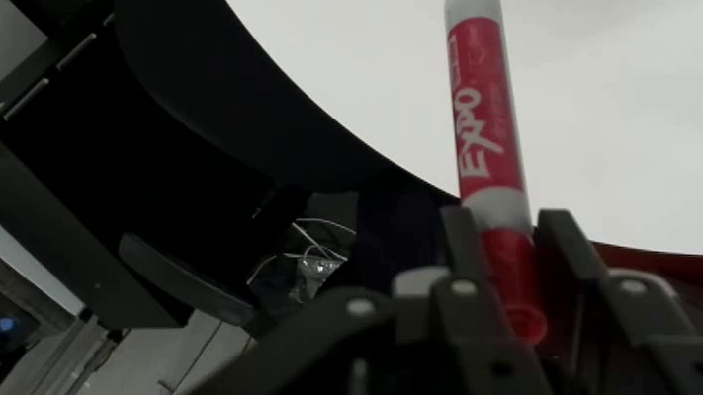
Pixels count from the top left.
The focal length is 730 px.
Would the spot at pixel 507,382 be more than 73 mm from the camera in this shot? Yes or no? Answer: yes
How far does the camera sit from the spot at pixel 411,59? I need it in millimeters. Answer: 496 mm
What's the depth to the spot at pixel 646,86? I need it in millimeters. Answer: 441 mm
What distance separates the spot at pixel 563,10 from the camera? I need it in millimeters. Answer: 425 mm
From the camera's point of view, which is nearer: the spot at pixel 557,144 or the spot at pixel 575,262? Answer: the spot at pixel 575,262
